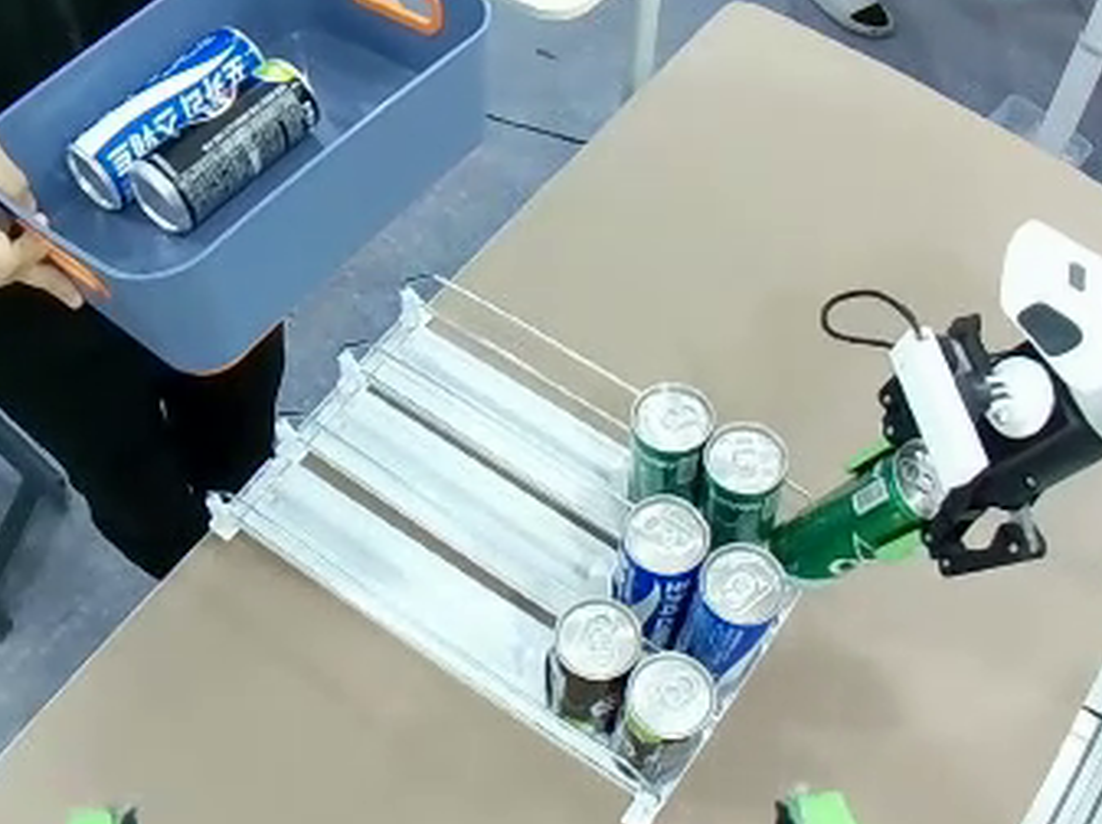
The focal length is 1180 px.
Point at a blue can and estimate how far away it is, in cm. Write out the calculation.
Pixel: (665, 547)
Edge pixels: (618, 557), (693, 579)
Size in pixels = sqrt((693 - 618)^2 + (579 - 557)^2) = 78 px
Actual size ≈ 4.6 cm
Depth = focal length * actual size / size in pixels = 1180 * 4.6 / 78 = 69.6 cm
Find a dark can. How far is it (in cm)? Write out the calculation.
Pixel: (207, 168)
Edge pixels: (143, 212), (306, 86)
Size in pixels = sqrt((306 - 143)^2 + (212 - 86)^2) = 206 px
Actual size ≈ 12.8 cm
Depth = focal length * actual size / size in pixels = 1180 * 12.8 / 206 = 73.3 cm
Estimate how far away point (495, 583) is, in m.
0.83
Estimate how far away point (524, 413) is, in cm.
88.8
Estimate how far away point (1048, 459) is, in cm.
54.9
